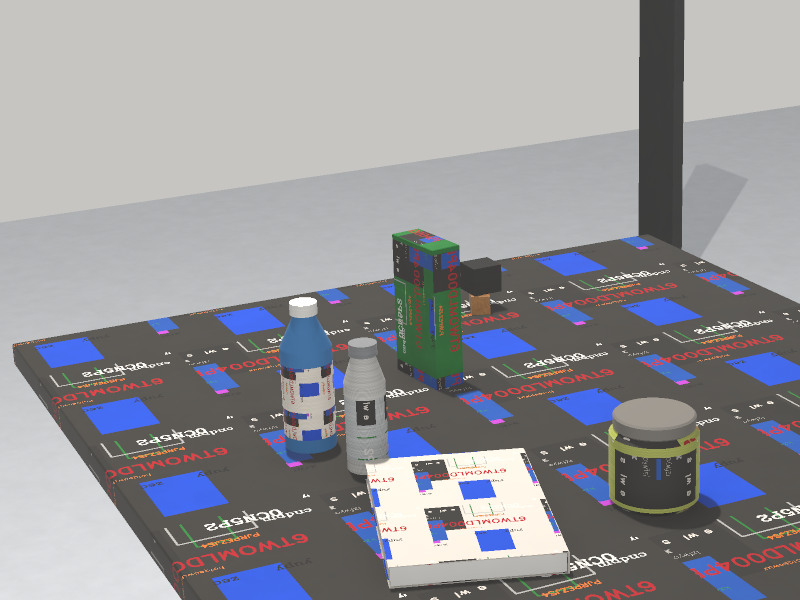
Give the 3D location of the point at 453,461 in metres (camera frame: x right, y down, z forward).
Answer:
(0.055, 0.166, 1.822)

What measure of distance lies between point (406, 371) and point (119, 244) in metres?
3.911

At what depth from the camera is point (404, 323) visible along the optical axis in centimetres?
210.6

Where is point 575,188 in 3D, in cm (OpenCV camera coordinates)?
(63.1, -40.1, 636.4)

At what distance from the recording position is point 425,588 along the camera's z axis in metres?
1.608

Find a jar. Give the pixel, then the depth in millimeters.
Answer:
[654, 456], 1705 millimeters

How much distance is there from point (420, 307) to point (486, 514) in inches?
16.53

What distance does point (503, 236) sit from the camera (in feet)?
19.111

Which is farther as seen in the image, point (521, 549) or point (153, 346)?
point (153, 346)

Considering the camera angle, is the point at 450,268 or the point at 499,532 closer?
the point at 499,532

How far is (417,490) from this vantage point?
5.769 ft

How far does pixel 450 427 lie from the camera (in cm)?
196.5

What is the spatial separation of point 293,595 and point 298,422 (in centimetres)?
32.6

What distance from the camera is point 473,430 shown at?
6.412 ft

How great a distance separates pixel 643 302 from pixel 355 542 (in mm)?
775

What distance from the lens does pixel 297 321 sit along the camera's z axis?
74.02 inches

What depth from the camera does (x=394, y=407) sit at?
2028mm

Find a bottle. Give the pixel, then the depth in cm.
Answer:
[307, 381], 188.4 cm

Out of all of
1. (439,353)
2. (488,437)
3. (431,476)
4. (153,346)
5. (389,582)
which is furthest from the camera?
(153,346)
